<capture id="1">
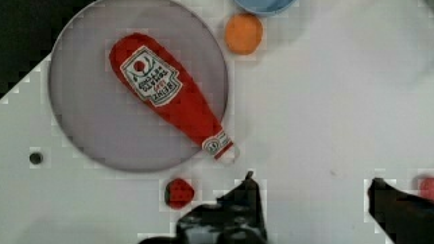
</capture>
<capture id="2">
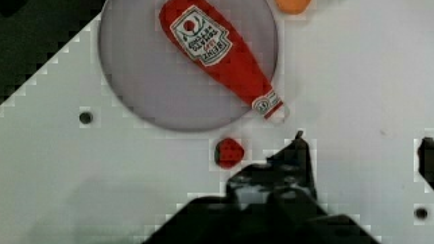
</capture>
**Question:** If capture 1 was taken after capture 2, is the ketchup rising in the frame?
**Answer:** no

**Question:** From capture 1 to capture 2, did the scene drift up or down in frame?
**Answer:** up

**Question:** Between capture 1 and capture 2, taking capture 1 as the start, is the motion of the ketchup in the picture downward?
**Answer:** no

